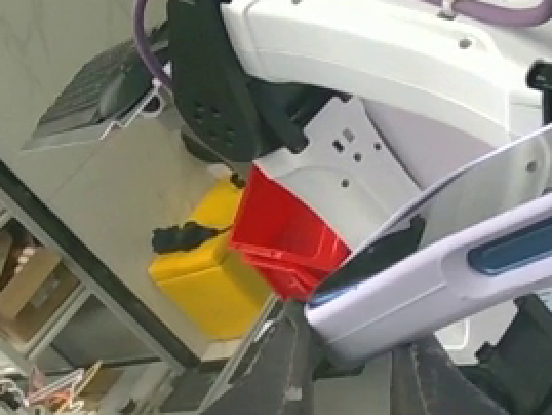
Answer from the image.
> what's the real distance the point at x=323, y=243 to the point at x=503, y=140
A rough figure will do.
59 centimetres.
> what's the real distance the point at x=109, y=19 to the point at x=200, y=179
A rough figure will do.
67 centimetres.
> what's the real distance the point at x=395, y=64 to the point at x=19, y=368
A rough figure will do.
257 centimetres.
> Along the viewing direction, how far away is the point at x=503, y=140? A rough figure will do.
33 centimetres.
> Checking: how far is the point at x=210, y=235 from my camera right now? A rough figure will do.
273 centimetres.
